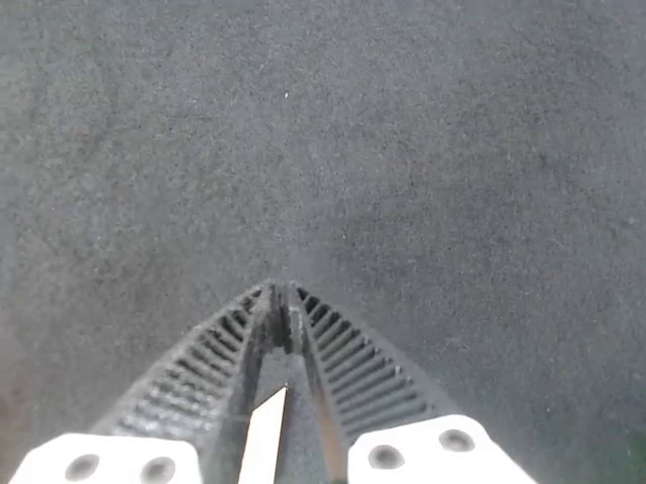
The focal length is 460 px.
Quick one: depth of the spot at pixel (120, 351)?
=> 16.2cm
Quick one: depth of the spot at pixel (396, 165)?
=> 16.9cm
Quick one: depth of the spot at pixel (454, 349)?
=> 16.2cm
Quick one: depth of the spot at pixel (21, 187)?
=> 16.9cm
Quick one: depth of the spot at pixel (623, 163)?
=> 16.8cm
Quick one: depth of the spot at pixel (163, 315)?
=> 16.3cm
